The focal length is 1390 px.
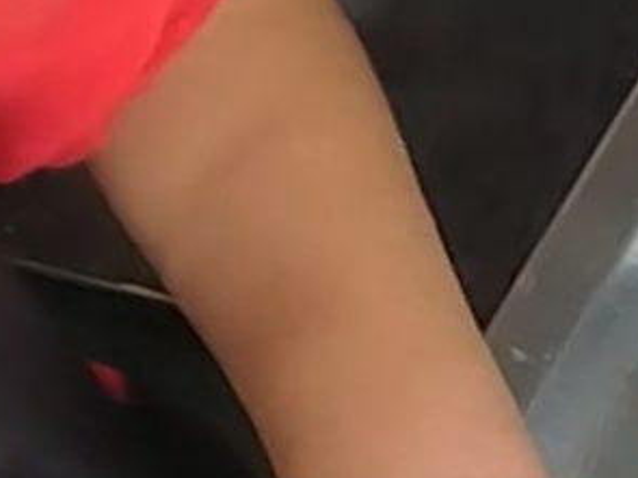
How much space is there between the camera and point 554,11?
124.4 cm

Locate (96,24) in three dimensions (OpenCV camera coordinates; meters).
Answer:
(-0.053, -0.051, 0.337)

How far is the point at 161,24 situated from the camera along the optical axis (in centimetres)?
35.0

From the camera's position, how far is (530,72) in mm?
1229

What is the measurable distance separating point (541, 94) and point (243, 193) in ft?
3.017

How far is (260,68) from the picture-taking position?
1.143ft

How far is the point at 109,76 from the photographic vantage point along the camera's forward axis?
351mm

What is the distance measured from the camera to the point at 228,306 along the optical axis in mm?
337

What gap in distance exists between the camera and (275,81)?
0.347m

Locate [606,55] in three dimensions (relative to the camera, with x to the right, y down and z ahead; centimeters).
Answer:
(25.4, -16.2, 120.3)

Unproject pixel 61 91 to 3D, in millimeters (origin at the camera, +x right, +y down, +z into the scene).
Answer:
(-63, -36, 344)

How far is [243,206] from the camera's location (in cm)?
33.6

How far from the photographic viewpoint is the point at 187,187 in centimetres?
35.1
